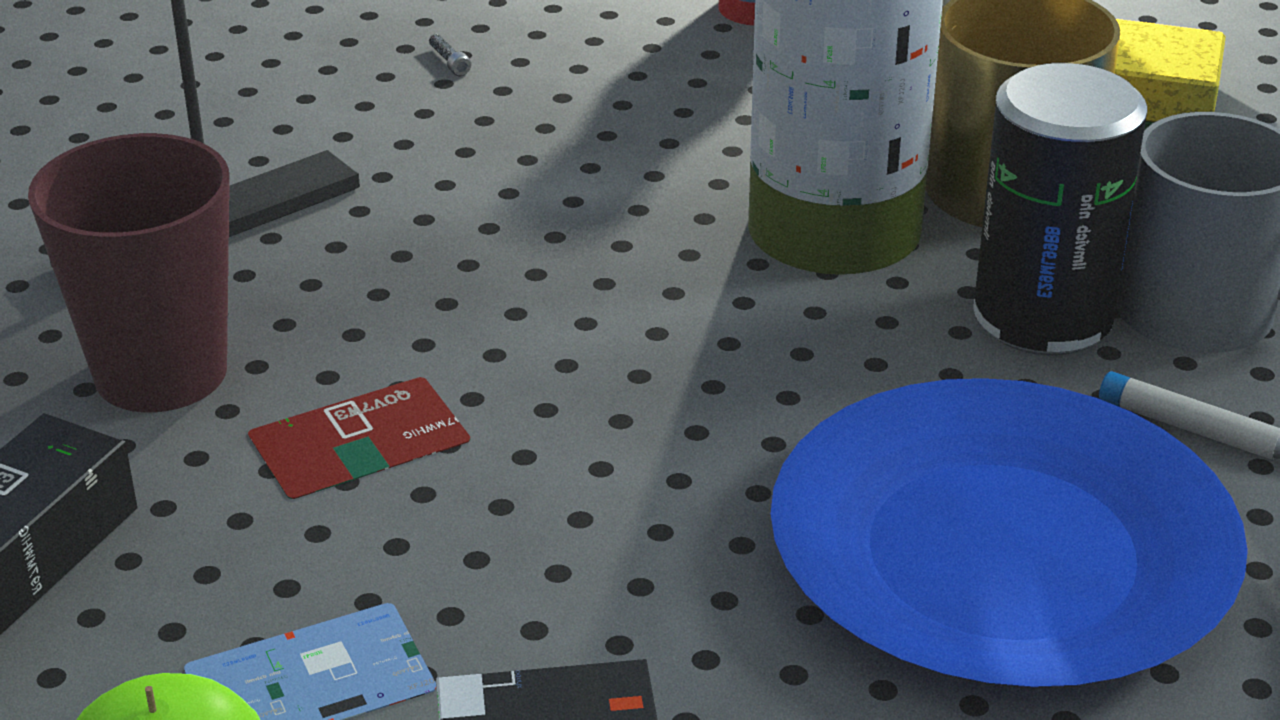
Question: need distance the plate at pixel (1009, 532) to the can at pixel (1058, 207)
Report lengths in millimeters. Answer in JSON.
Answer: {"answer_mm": 153}

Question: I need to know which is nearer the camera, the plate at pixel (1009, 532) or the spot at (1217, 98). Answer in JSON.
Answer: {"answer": "plate at pixel (1009, 532)"}

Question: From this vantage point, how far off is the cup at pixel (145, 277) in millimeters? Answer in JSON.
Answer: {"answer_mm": 904}

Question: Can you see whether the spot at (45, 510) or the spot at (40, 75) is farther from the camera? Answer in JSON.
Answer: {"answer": "spot at (40, 75)"}

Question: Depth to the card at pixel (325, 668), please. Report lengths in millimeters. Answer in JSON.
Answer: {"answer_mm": 825}

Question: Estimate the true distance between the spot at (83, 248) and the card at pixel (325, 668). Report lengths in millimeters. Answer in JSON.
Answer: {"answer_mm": 212}

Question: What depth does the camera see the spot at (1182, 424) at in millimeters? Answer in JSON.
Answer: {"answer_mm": 940}

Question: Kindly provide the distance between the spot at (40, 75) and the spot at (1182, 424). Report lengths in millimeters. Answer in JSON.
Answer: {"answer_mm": 670}

